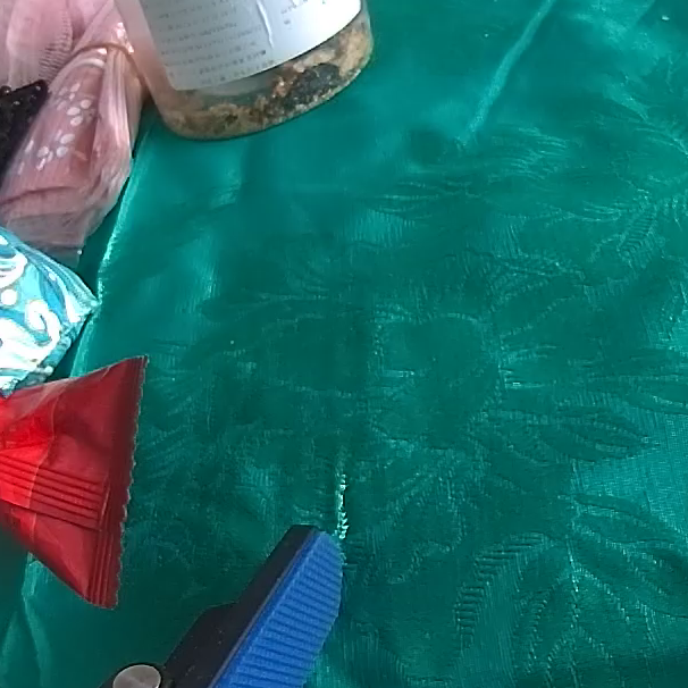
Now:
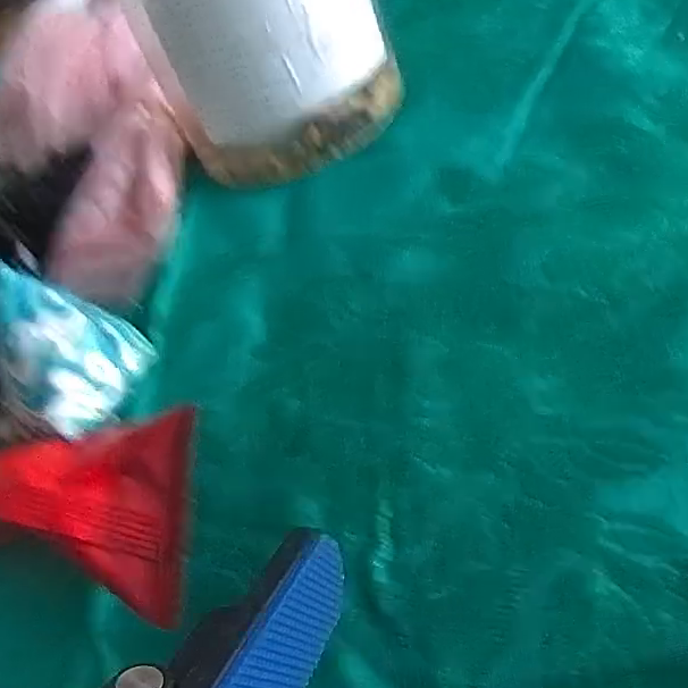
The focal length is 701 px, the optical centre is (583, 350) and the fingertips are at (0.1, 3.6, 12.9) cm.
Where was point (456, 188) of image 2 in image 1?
[427, 151]
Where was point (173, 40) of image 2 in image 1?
out of view
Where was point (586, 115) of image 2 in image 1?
[565, 87]
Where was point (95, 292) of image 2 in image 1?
[41, 237]
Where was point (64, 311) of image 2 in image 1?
[8, 257]
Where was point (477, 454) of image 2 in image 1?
[444, 429]
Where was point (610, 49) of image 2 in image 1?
[591, 24]
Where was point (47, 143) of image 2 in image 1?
[1, 81]
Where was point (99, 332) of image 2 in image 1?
[43, 280]
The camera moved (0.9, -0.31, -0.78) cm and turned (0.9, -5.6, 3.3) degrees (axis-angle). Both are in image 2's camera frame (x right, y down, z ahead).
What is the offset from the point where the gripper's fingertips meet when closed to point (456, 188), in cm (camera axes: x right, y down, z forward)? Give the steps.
Match in image 1: (427, 151)
Lens distortion: too large to triangulate
Estimated depth ≈ 19.9 cm
Right of the camera = (x - centre x) * depth / focal length = (456 - 583) * 19.9 / 701 = -3.6 cm
Down from the camera = (y - centre y) * depth / focal length = (188 - 350) * 19.9 / 701 = -4.6 cm
From the fingertips = (right, down, depth) - fingertips = (-3.6, -4.6, 19.9) - (0.1, 3.6, 12.9) = (-3.7, -8.2, 7.0) cm
Between the fingers? no
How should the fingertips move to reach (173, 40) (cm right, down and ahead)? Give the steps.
Match in image 1: out of view, so can't triangulate
Estimated depth ≈ 17.0 cm
Right of the camera ≈ -12.4 cm
Down from the camera ≈ -9.4 cm
From the fingertips = (right, down, depth) - fingertips = (-12.4, -9.4, 17.0) - (0.1, 3.6, 12.9) = (-12.5, -13.0, 4.1) cm
Between the fingers? no
